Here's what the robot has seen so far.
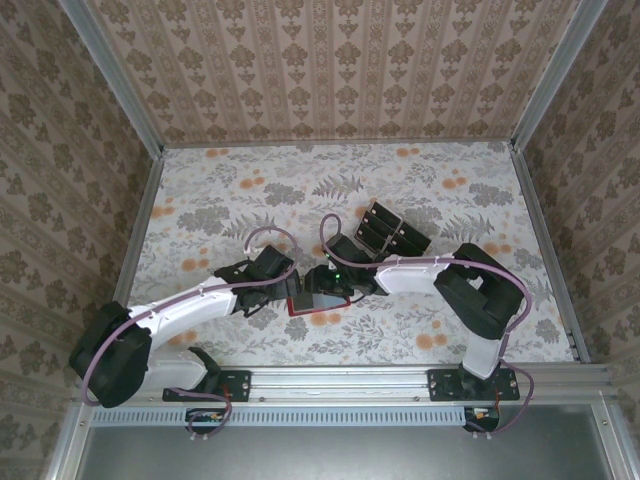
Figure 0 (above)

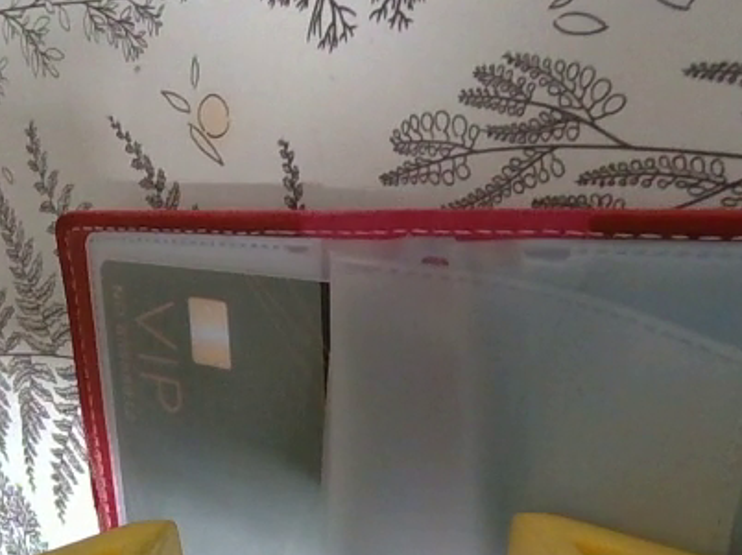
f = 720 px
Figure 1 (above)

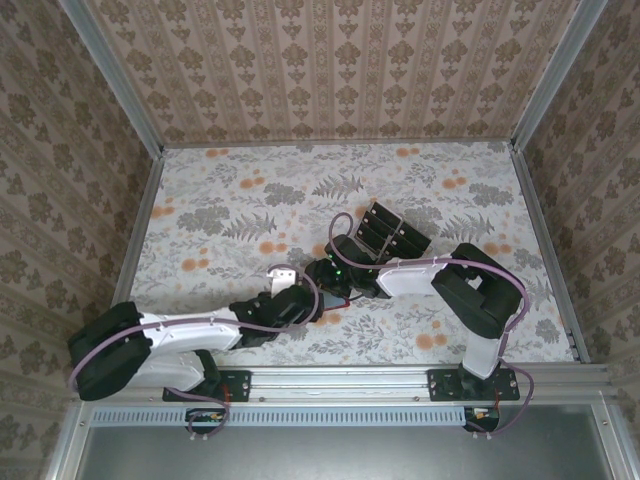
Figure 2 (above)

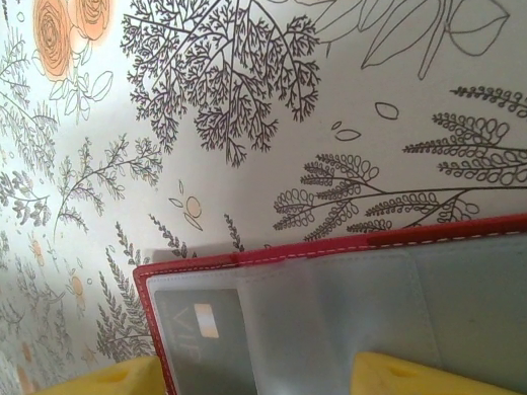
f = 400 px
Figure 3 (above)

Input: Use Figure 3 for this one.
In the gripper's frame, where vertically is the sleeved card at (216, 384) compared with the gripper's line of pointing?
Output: Down by 0.03 metres.
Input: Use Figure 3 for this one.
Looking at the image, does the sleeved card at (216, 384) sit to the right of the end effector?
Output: Nope.
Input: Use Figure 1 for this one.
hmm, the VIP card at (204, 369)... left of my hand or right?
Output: Left.
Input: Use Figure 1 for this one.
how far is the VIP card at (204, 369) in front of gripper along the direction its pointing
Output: 0.03 metres.
